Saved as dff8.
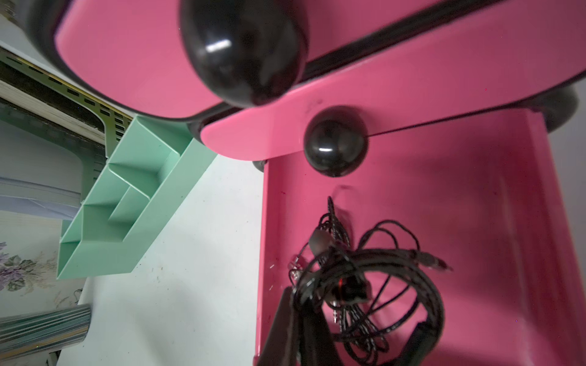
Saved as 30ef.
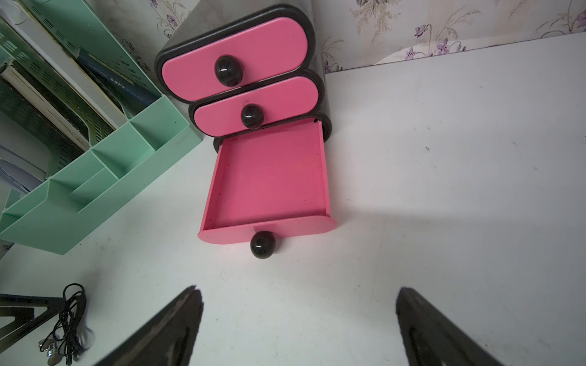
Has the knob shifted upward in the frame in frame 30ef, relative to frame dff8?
Yes.
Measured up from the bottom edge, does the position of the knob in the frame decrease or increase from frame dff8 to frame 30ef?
Increase.
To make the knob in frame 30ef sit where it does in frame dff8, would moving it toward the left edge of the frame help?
No.
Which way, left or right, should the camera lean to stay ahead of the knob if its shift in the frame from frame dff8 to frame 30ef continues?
Left.
